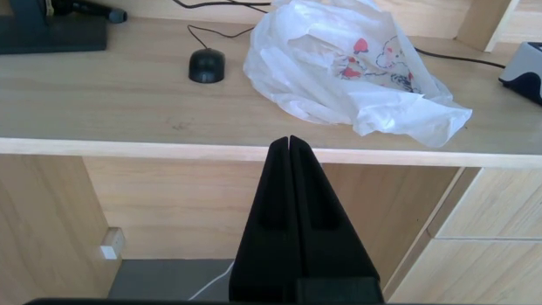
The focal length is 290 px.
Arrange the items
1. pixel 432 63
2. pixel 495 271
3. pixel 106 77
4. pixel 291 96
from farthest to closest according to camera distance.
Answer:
pixel 432 63 > pixel 495 271 > pixel 106 77 > pixel 291 96

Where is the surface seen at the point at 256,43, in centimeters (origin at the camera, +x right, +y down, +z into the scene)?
(-2.1, -14.8, 38.4)

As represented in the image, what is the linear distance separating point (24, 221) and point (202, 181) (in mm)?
477

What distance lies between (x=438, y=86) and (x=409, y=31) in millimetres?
436

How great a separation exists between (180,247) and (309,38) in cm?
102.0

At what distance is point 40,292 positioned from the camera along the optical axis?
2.371 feet

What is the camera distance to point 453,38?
720 millimetres

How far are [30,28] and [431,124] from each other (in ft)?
2.168

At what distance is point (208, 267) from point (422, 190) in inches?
41.08

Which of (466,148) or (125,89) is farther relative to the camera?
(125,89)

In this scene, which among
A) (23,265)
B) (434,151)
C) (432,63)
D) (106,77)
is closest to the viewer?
(434,151)

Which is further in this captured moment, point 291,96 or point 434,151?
point 291,96

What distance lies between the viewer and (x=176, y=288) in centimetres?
114.8

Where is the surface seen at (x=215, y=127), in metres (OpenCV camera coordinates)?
(-0.061, -0.027, 0.305)

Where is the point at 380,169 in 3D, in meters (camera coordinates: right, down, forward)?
(0.207, 0.032, 0.533)

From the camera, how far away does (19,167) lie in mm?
638

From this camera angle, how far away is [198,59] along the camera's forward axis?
408 mm

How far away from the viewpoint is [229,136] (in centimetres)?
29.2

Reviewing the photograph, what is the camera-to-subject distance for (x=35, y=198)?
691 millimetres

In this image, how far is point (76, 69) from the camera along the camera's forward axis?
405mm

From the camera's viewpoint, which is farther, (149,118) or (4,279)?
(4,279)

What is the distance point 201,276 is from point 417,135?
1150 mm

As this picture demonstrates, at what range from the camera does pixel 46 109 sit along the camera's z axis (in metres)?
0.303
